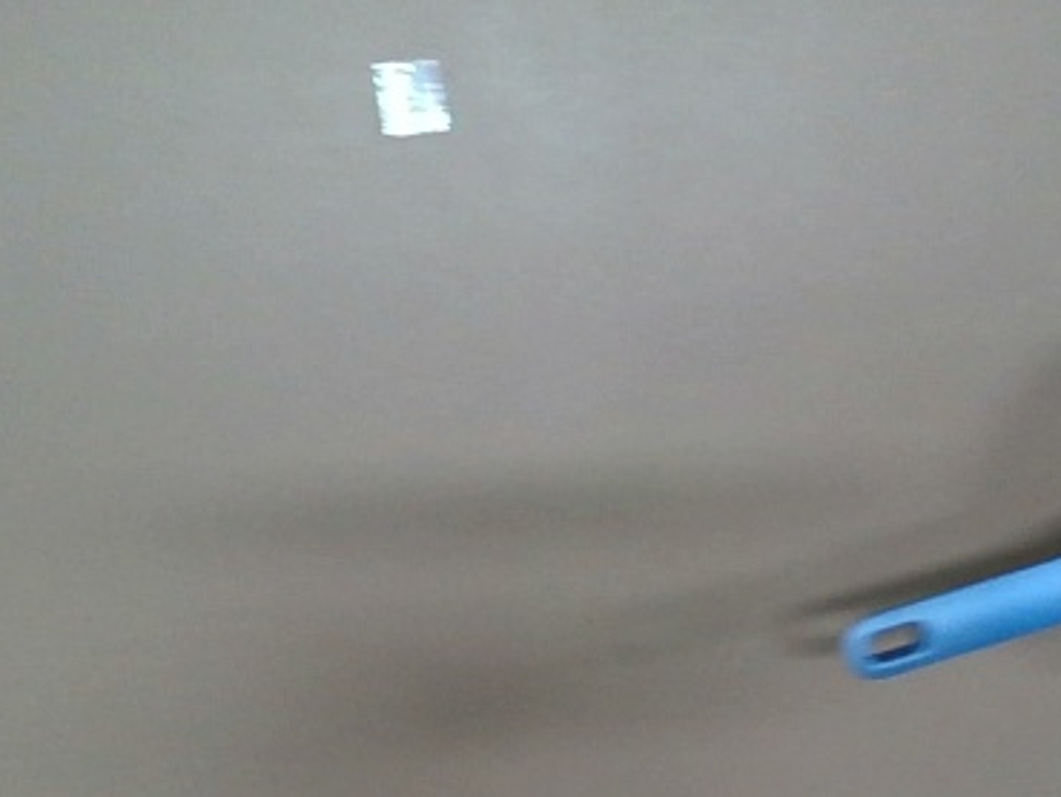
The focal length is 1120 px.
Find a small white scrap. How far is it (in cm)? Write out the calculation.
Position in the image: (411, 90)
Edges: (406, 62), (416, 133)
Span in the image = sqrt((416 - 406)**2 + (133 - 62)**2) = 72 px
Real span ~ 3.0 cm
Depth = focal length * real span / span in the image = 1120 * 3.0 / 72 = 46.7 cm
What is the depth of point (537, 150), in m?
0.505
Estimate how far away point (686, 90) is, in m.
0.503
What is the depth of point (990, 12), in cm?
50.3
